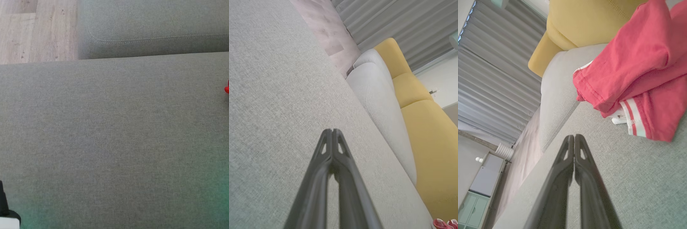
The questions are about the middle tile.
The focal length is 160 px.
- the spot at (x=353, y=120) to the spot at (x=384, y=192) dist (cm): 14.5
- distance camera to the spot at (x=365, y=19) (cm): 324.7
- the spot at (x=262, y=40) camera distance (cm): 19.3
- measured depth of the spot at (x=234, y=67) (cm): 14.2
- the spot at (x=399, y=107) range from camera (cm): 134.7
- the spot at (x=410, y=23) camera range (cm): 317.1
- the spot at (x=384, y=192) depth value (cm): 28.1
